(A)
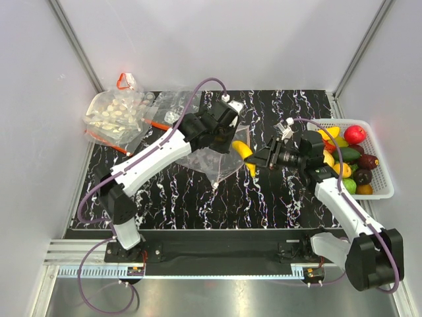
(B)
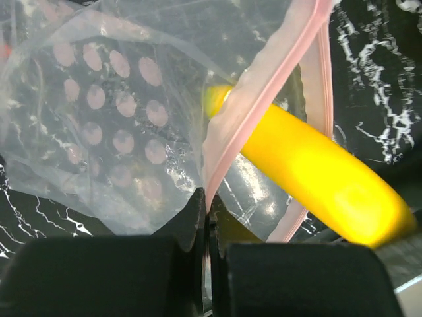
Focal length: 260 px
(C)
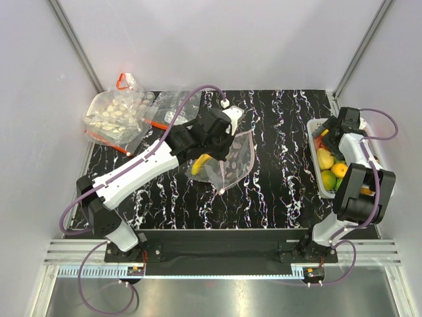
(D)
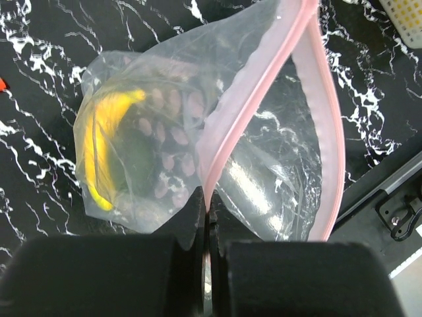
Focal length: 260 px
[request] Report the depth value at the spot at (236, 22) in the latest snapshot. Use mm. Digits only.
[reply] 376
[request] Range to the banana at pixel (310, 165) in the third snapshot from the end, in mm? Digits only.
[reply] 129
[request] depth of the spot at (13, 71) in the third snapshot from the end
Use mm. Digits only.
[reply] 307
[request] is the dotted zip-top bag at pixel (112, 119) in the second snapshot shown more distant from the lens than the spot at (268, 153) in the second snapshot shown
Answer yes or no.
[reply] Yes
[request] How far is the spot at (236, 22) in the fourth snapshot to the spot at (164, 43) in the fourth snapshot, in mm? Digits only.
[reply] 110
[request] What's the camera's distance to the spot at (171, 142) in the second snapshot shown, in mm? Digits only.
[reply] 347
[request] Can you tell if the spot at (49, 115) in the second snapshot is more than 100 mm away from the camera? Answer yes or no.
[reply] Yes
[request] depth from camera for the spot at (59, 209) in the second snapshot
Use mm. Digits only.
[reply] 356
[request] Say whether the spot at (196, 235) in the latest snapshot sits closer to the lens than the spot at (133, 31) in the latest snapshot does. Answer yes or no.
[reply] Yes
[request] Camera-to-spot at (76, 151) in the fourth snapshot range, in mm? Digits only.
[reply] 363
